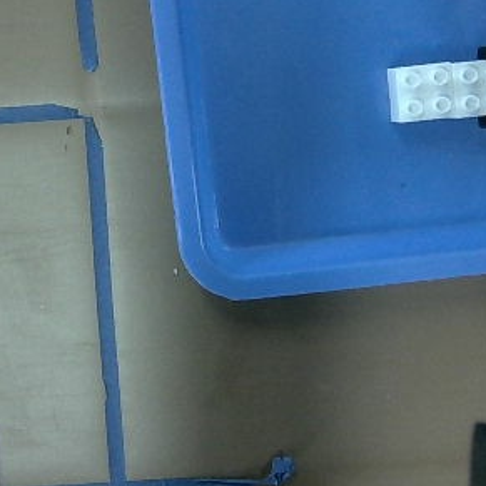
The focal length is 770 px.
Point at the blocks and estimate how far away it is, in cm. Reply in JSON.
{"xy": [450, 91], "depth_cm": 44.7}
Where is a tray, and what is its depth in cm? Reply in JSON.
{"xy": [308, 2], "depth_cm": 46.3}
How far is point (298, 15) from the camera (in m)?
0.463
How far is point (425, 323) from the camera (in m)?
0.479
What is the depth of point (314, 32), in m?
0.464
